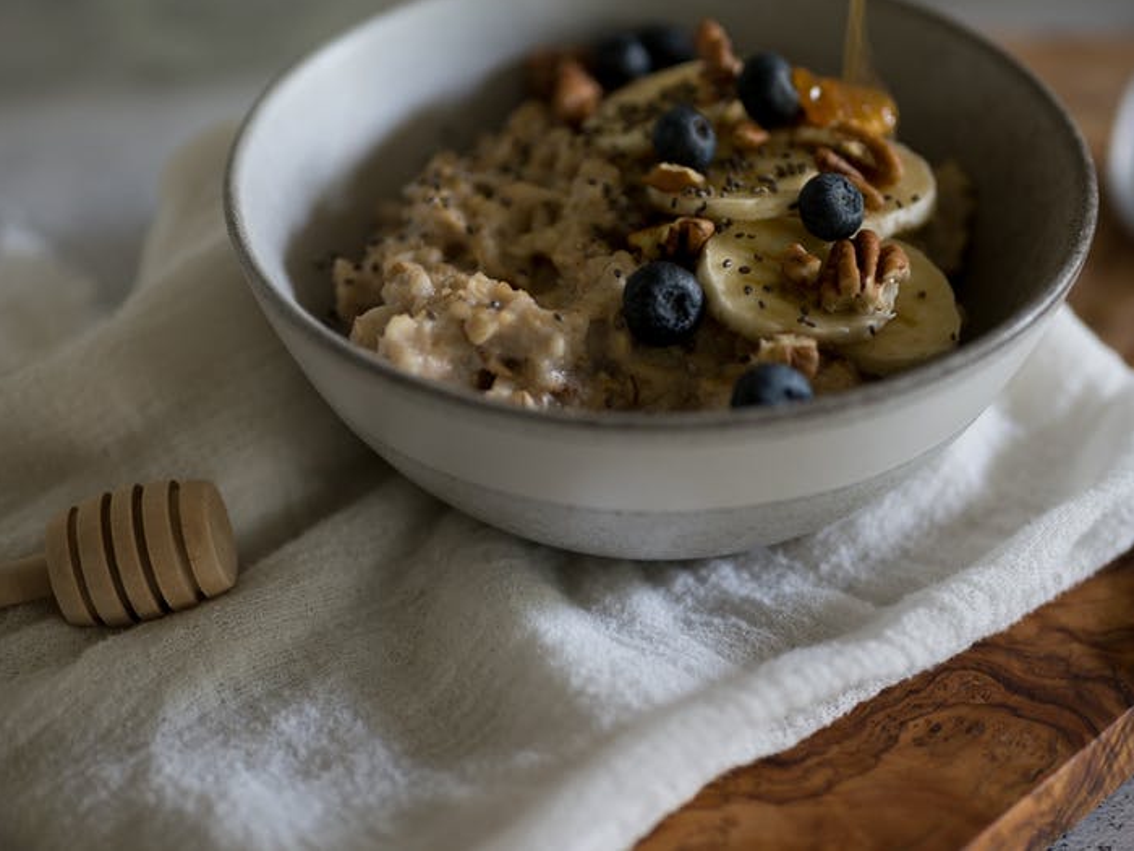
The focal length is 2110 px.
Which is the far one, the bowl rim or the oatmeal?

oatmeal

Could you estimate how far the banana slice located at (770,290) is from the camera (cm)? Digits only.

38.4

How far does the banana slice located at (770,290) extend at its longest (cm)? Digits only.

3.4

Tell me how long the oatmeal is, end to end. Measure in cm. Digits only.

12.0

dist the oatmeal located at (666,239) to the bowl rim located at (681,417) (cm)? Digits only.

6.4

